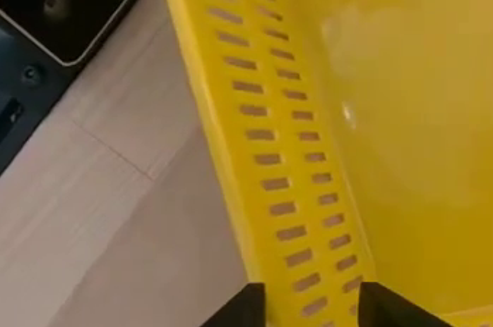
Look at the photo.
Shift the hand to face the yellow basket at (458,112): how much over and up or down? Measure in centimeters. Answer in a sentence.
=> Before approaching the yellow basket, the arm must first move 4.9cm to the right and 3.8cm up.
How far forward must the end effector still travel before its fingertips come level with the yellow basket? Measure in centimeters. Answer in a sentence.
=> The fingertips would come level with the yellow basket after a forward move of 5.0cm.
